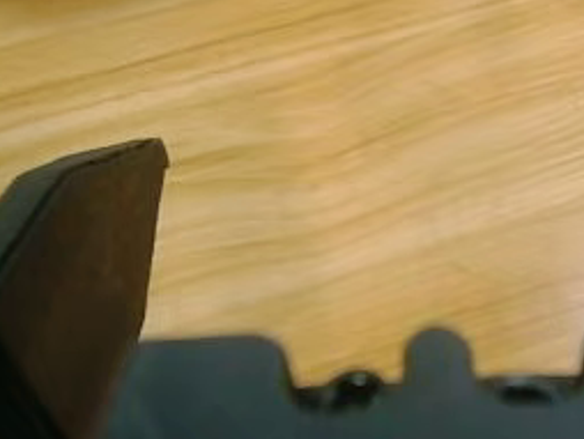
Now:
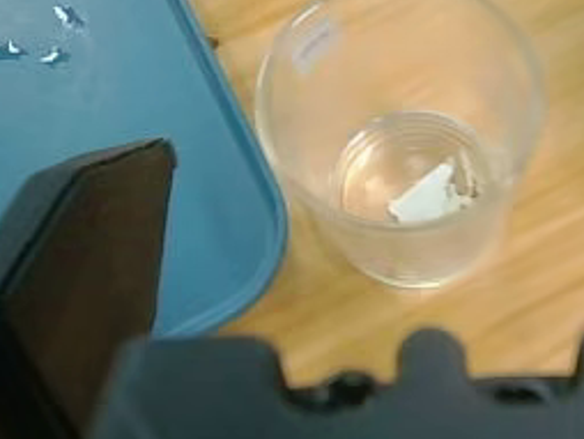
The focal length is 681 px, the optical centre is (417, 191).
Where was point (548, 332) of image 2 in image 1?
out of view
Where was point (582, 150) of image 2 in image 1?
out of view
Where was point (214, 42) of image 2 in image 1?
out of view
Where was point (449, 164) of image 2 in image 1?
out of view
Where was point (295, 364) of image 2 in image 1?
out of view
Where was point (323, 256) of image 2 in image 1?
out of view
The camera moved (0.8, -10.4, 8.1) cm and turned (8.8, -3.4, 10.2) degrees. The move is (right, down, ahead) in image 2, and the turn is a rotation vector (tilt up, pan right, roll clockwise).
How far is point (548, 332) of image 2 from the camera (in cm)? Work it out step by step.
In image 1: out of view, so can't triangulate
Depth by eye ≈ 22.8 cm
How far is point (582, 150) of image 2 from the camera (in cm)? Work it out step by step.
In image 1: out of view, so can't triangulate
Depth by eye ≈ 24.9 cm
